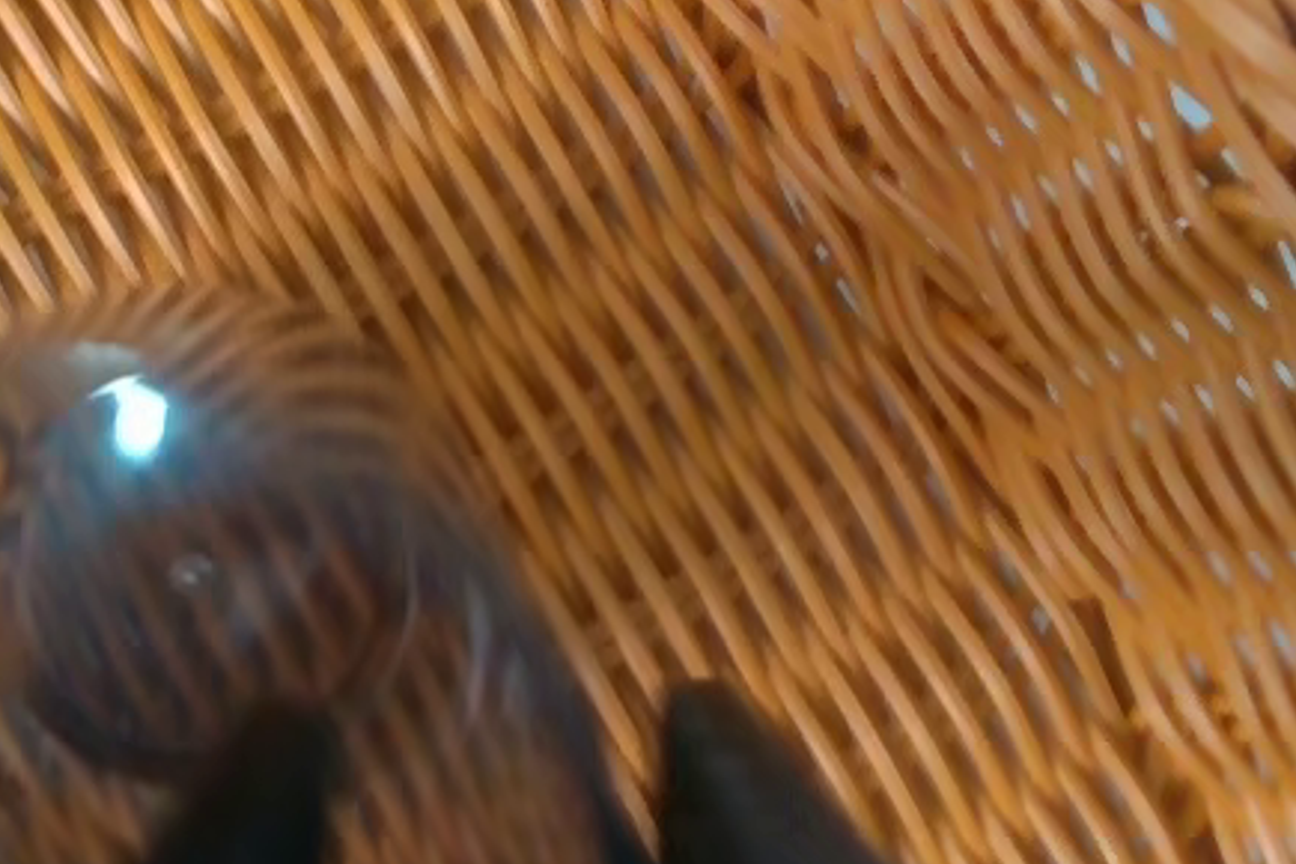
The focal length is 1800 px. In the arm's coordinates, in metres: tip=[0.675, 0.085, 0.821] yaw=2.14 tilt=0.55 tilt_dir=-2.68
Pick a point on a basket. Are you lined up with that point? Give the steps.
Basket: pixel (770, 31)
Where the gripper would land: (405, 697)
Offset right in the picture ≈ 0.040 m
Offset up in the picture ≈ 0.072 m
Picture right, in the arm's axes = (cos(yaw), sin(yaw)) = (cos(2.14), sin(2.14)) = (-0.539, 0.842)
Picture up, in the arm's axes = (-sin(yaw), cos(yaw)) = (-0.842, -0.539)
Move = offset right × picture right + offset up × picture up = 0.040 × (-0.539, 0.842) + 0.072 × (-0.842, -0.539) = (-0.082, -0.005) m
New position = tip + move = (0.675, 0.085) + (-0.082, -0.005) = (0.593, 0.080) m
Distance to move = √((-0.082)² + (-0.005)²) = 0.082 m
Lined up (within 0.02 m)? 0.082 ≥ 0.02, so no
